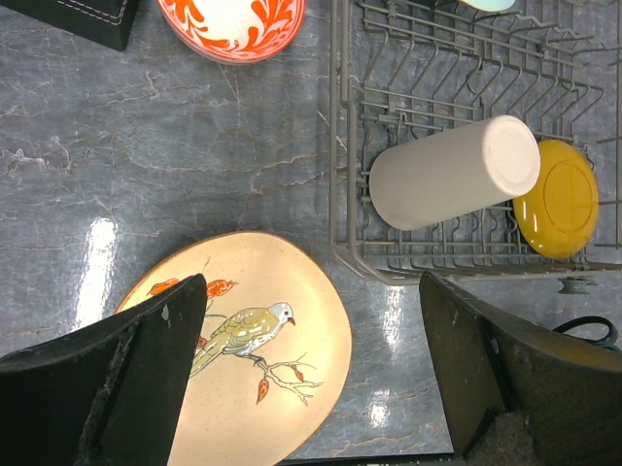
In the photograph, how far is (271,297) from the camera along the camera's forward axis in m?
0.338

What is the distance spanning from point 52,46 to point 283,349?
30.5 cm

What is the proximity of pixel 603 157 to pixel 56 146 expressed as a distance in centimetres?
66.1

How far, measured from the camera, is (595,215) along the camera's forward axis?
1.588ft

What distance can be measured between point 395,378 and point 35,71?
41.9 centimetres

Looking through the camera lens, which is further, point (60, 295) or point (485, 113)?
point (485, 113)

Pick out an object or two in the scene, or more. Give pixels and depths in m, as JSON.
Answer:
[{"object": "bird plate", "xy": [248, 340], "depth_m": 0.332}, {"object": "cup", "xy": [452, 175], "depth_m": 0.289}]

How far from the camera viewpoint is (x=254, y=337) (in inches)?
13.15

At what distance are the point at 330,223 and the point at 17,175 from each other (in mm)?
245

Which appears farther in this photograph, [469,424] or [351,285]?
[351,285]

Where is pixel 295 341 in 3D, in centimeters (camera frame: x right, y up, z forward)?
(-1.9, -9.7, 34.7)

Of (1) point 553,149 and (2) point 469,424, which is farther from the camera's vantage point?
(1) point 553,149

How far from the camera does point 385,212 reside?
36.6cm

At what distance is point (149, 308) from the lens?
10.4cm

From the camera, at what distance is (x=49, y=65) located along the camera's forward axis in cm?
28.3

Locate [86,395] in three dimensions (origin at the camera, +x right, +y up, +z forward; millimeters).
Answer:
(-44, -31, 72)

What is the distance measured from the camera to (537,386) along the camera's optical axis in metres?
0.069

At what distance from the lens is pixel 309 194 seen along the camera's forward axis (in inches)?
14.37
